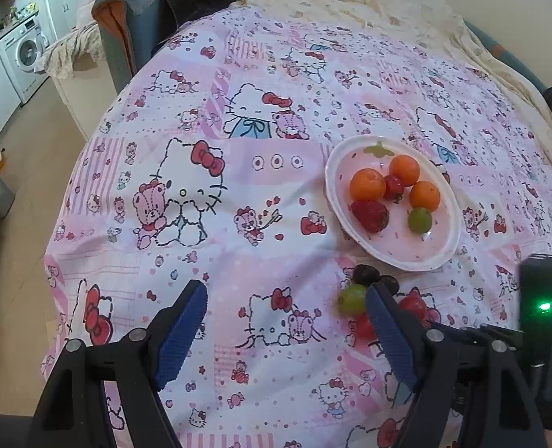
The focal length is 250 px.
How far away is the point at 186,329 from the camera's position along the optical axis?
8.9 cm

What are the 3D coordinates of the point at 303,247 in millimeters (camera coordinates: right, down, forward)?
(26, 23, 237)

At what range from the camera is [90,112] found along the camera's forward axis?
593mm

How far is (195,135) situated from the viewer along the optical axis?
26.7cm

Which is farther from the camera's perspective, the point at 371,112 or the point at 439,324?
the point at 371,112

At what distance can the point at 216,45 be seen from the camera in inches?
13.79

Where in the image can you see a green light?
(541, 307)

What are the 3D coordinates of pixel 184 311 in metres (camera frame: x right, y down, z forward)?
(-0.037, 0.035, 0.091)

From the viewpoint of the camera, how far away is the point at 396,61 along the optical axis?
467mm

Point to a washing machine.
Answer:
(23, 50)

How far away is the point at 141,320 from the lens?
172mm

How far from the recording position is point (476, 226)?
0.285 m

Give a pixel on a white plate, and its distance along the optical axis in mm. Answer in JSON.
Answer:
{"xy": [450, 238], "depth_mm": 257}

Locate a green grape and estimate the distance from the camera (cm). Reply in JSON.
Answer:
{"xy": [352, 299], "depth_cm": 20.8}

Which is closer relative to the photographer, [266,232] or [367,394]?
[367,394]

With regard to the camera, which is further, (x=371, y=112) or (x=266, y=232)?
(x=371, y=112)

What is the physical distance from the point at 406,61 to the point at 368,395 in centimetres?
70.6

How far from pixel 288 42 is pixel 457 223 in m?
0.503

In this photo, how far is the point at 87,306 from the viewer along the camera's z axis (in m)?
0.165

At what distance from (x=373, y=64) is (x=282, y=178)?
0.412 m

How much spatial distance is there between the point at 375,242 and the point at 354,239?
0.044 metres
